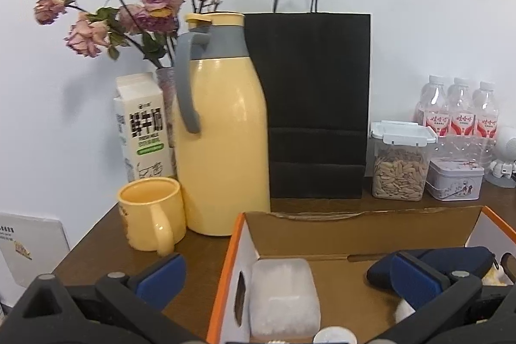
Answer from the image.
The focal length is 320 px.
- As seen in the photo, which lies farther from the camera: the black paper bag near x=311, y=60 or the yellow mug near x=151, y=223? Format: JSON
- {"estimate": "black paper bag"}
- Report the point-to-point distance between the black paper bag near x=311, y=60 and the yellow mug near x=151, y=223. Report lengths in centimetres. Format: JSON
- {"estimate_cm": 35.8}
- Is the width of the yellow thermos jug near x=220, y=108 above 30cm? Format: JSON
- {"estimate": false}
